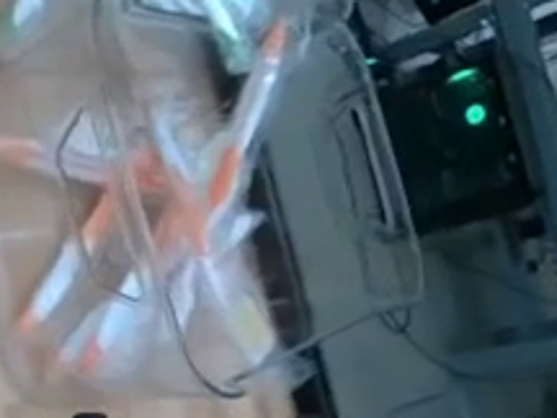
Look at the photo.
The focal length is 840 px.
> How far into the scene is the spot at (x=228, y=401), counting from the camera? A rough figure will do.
50 cm
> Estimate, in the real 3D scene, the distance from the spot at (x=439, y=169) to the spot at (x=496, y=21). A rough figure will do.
56 cm
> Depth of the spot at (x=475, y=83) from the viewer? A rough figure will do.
305 cm
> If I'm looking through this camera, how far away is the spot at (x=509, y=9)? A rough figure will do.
323 cm
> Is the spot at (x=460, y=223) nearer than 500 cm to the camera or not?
Yes
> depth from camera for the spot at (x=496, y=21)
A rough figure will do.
322 cm
